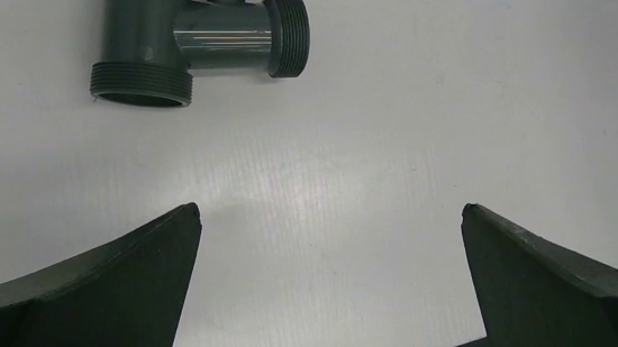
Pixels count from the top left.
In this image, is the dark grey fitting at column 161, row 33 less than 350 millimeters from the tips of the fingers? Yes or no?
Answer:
Yes.
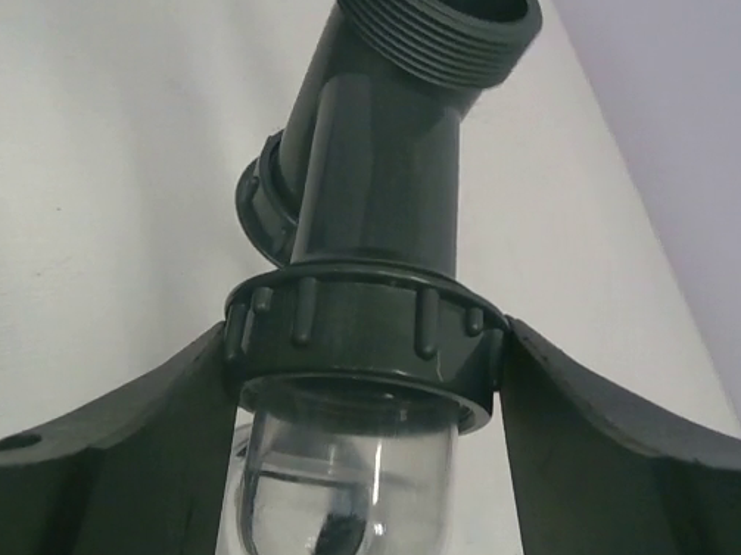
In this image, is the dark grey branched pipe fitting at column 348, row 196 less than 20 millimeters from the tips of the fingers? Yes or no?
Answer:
No.
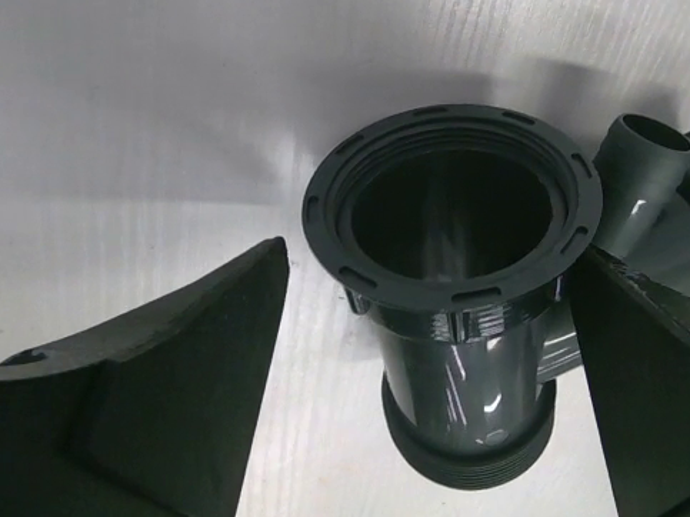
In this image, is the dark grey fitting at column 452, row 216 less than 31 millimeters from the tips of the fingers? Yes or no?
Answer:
Yes.
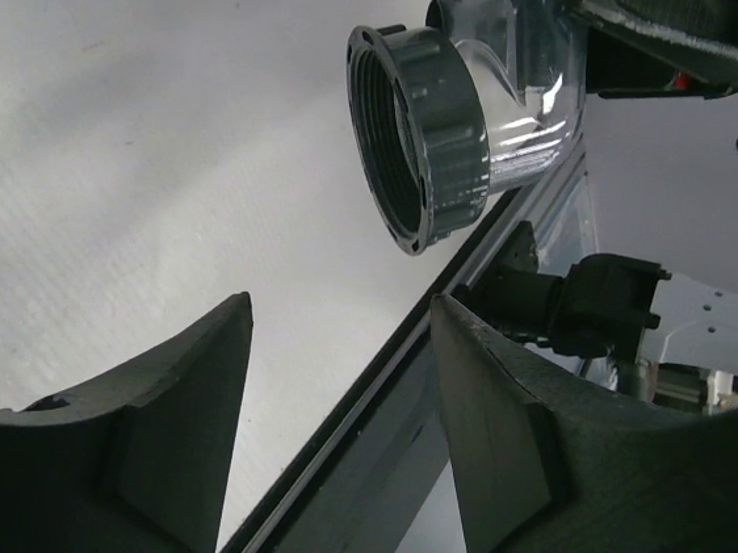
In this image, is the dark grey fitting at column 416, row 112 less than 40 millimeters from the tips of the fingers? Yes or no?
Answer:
No.
